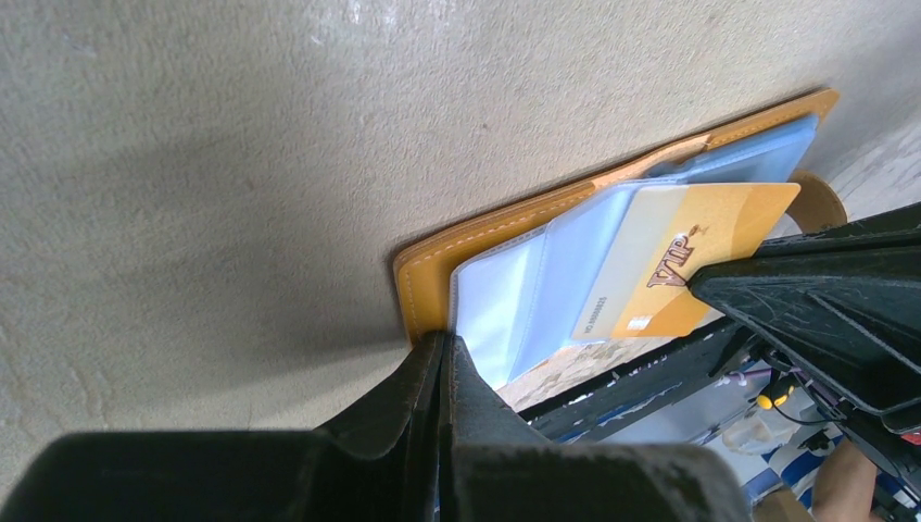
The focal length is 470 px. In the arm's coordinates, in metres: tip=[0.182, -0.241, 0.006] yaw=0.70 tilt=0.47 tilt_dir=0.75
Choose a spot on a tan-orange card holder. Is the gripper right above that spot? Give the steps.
Tan-orange card holder: pixel (427, 263)
Going straight down, the gripper lands at: (438, 334)
Offset right in the picture ~ -0.004 m
Offset up in the picture ~ 0.039 m
Picture right, in the arm's axes = (cos(yaw), sin(yaw)) = (cos(0.70), sin(0.70)) = (0.765, 0.644)
Picture up, in the arm's axes = (-sin(yaw), cos(yaw)) = (-0.644, 0.765)
Move = offset right * picture right + offset up * picture up = -0.004 * (0.765, 0.644) + 0.039 * (-0.644, 0.765) = (-0.028, 0.027) m
Goal = tip + move = (0.182, -0.241) + (-0.028, 0.027) = (0.154, -0.214) m
Length of the move = sqrt((-0.028)**2 + 0.027**2) = 0.039 m
Lined up (within 0.02 m)? 0.039 >= 0.02, so no
